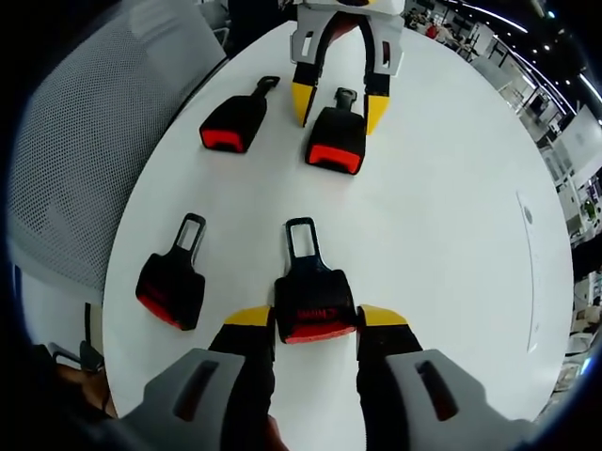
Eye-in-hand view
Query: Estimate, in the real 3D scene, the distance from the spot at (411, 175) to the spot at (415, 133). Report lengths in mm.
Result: About 88 millimetres, straight-line.
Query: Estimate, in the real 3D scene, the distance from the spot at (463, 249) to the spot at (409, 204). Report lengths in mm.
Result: About 84 millimetres, straight-line.
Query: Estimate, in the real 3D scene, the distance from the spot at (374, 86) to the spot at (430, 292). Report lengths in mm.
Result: About 196 millimetres, straight-line.
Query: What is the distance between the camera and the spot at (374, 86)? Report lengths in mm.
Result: Around 145 millimetres.
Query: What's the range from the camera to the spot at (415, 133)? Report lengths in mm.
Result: It's 230 millimetres away.
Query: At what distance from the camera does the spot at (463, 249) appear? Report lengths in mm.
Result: 170 millimetres or so.
